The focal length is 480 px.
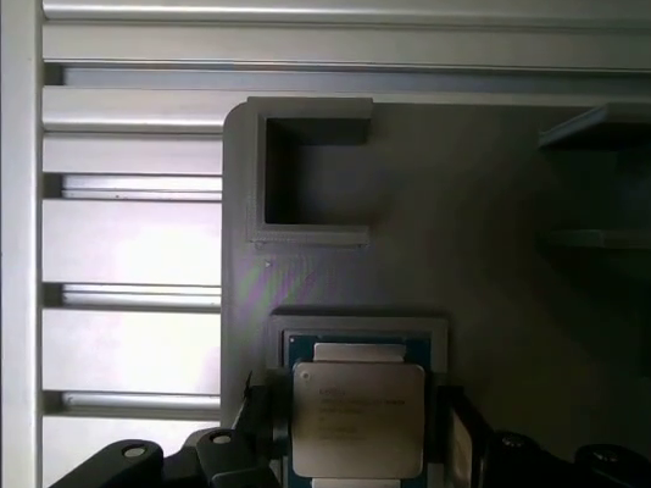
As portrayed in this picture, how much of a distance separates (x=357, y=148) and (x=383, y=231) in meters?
0.029

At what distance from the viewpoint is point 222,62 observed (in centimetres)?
17.0

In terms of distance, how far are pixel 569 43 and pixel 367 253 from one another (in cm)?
10.3

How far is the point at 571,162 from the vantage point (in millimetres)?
164

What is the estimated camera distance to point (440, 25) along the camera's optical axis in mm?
172

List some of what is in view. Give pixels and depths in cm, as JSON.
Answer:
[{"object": "cpu", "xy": [360, 436], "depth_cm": 15.3}, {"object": "grey plastic tray", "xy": [317, 272], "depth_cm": 16.4}]

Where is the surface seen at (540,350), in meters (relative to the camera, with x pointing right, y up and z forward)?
(0.074, -0.037, 0.165)

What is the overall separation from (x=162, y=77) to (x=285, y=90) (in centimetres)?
4.4

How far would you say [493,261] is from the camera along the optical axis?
164 mm

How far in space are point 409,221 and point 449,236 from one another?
15 millimetres

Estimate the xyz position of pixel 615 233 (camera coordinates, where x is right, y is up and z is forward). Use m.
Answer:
(0.077, 0.003, 0.128)

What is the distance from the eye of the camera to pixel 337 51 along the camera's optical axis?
0.170 metres

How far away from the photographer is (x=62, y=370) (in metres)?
0.173

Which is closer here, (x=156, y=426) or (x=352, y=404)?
(x=352, y=404)

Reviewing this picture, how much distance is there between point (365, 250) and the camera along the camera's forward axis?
16.4 centimetres

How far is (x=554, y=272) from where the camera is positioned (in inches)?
6.47
